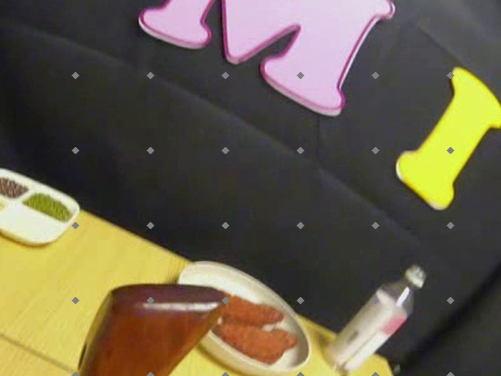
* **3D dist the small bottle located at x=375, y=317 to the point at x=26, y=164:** 627 millimetres
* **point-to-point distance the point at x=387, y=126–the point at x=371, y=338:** 406 millimetres
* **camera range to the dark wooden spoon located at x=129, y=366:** 82 millimetres
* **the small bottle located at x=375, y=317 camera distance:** 521 millimetres
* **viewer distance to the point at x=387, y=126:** 708 millimetres
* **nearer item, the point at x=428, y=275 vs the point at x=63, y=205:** the point at x=63, y=205
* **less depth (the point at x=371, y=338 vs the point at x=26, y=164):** the point at x=371, y=338
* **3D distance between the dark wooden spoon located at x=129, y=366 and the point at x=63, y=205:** 499 millimetres
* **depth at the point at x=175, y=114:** 649 millimetres
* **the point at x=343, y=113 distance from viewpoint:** 690 millimetres
